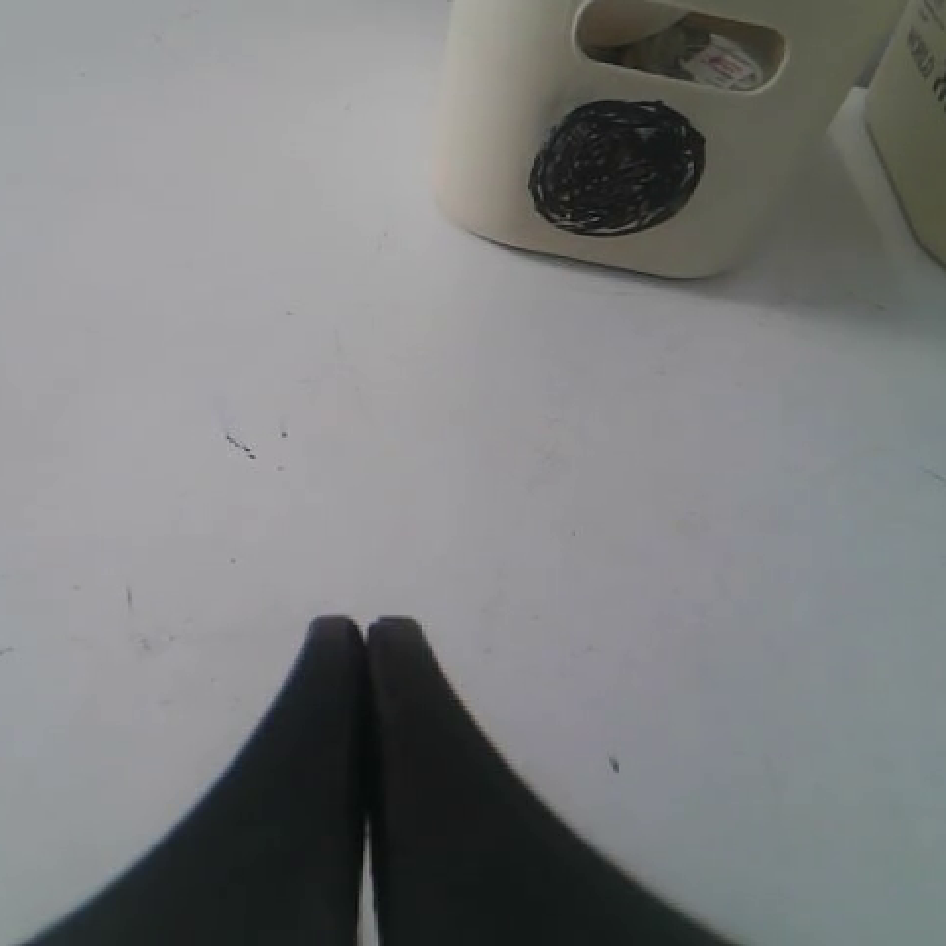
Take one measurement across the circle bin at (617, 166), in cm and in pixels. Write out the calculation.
Physical size: about 13.8 cm
Edges: (440, 138), (816, 138)
Size in pixels = 816 - 440 = 376 px
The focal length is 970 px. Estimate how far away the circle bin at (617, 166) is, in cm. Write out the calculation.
Distance = focal length * physical size / size in pixels = 970 * 13.8 / 376 = 35.6 cm
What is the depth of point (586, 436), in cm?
34.2
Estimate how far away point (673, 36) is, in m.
0.357
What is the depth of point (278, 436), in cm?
31.5
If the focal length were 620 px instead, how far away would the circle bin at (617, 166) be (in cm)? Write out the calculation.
Distance = focal length * physical size / size in pixels = 620 * 13.8 / 376 = 22.8 cm
